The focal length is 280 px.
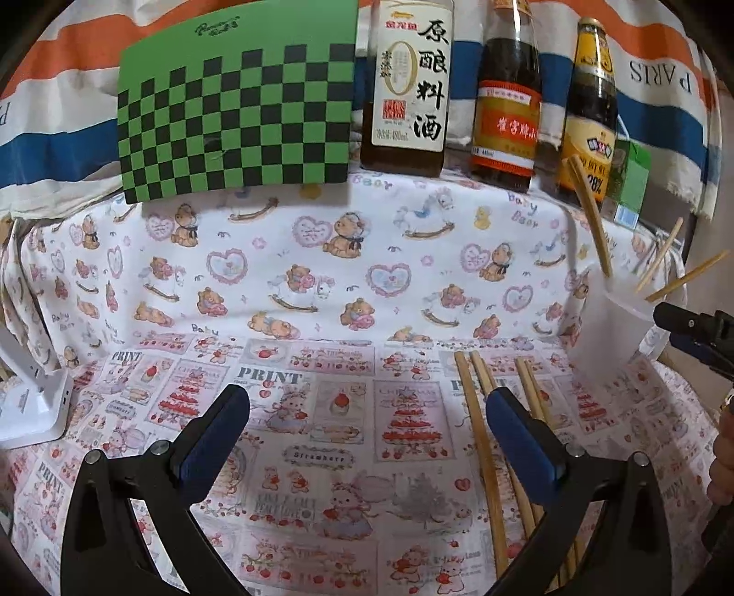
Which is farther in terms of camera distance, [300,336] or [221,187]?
[300,336]

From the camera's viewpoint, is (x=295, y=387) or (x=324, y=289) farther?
(x=324, y=289)

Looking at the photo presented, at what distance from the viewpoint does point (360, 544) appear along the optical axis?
0.364 ft

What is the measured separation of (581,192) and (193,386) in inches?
14.17

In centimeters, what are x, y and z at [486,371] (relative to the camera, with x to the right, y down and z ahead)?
(10.6, 5.8, 22.8)

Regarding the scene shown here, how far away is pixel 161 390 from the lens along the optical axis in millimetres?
183

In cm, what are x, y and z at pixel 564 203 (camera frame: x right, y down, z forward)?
(20.5, -10.6, 22.3)

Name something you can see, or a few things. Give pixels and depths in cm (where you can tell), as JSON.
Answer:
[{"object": "green checkered box", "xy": [234, 110], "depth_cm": 12.7}, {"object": "cup", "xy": [610, 326]}, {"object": "white stand", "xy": [32, 404]}]

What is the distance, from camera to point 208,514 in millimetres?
112

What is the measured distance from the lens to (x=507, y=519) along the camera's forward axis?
0.118 m

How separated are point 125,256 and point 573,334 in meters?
0.462

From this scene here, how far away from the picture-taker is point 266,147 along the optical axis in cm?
14.5

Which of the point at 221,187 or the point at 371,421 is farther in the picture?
the point at 371,421

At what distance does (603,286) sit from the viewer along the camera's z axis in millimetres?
191

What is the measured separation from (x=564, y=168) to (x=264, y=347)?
1.167 feet

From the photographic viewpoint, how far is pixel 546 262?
0.229 m

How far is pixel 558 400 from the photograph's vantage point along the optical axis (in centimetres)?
19.9
